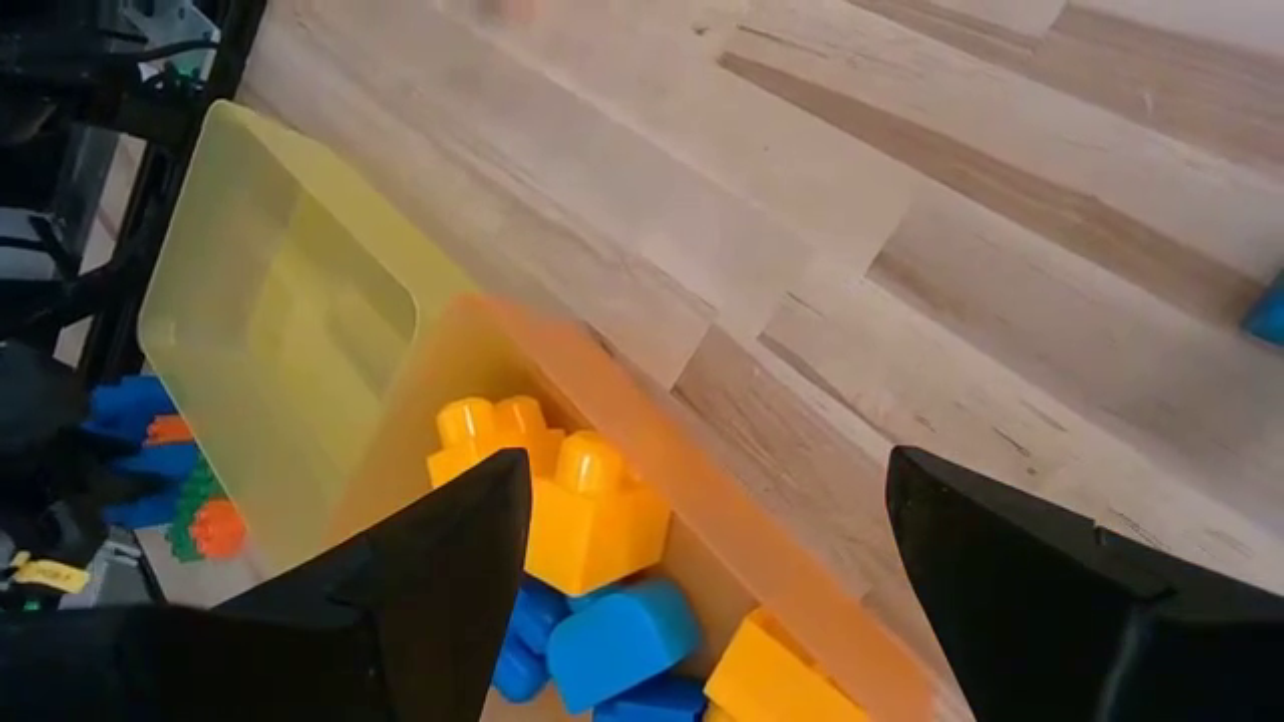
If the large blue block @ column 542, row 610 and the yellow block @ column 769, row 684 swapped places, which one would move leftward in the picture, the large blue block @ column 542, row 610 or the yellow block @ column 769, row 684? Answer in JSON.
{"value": "the yellow block"}
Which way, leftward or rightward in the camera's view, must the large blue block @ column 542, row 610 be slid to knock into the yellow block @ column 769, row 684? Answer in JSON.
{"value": "rightward"}
